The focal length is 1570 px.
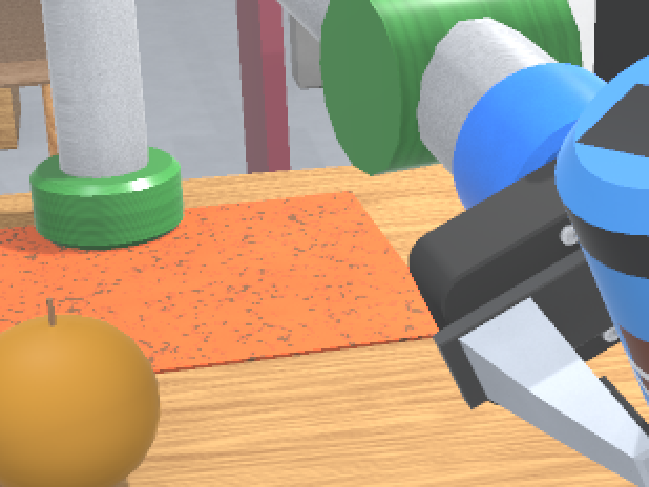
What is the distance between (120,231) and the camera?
2.654 ft

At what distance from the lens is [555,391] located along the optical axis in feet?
1.174

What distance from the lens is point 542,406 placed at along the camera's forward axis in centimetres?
36.0

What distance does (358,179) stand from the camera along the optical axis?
912mm

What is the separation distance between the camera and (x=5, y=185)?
2894 millimetres

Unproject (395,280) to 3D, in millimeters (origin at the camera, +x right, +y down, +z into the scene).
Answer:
(35, 18, 759)

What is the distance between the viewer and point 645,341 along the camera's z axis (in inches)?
12.01

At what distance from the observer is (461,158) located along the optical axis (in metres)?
0.440

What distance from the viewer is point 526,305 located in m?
0.383

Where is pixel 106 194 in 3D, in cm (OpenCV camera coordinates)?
(-11.1, -2.5, 80.1)

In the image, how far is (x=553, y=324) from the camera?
0.390 metres
